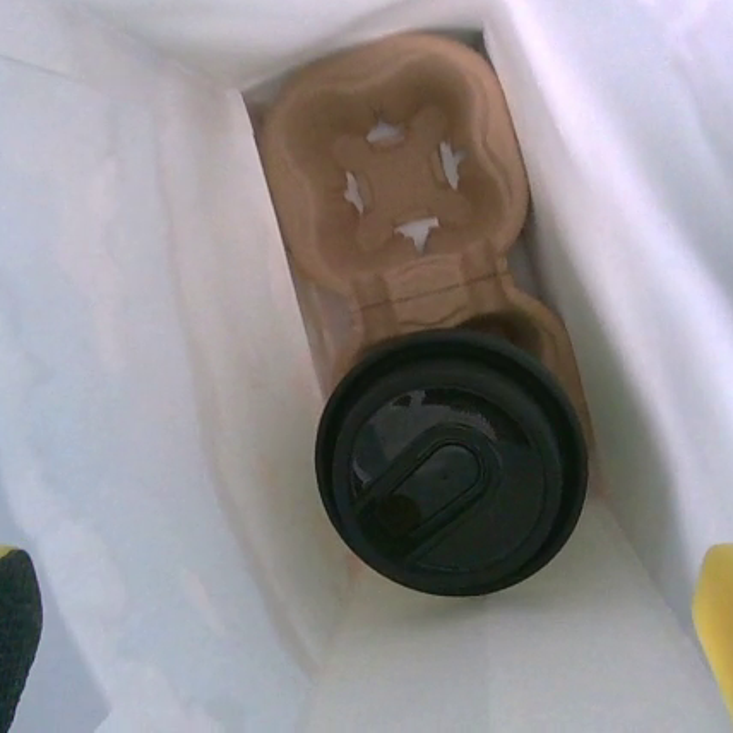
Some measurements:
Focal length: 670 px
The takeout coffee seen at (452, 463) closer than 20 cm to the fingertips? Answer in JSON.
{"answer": true}

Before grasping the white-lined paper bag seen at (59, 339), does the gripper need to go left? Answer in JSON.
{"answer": true}

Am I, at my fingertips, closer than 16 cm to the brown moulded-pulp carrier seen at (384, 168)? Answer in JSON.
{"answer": false}

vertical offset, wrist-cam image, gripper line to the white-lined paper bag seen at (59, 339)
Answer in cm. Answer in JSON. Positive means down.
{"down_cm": -0.2}

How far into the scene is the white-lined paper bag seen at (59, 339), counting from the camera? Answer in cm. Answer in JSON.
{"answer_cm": 15.3}

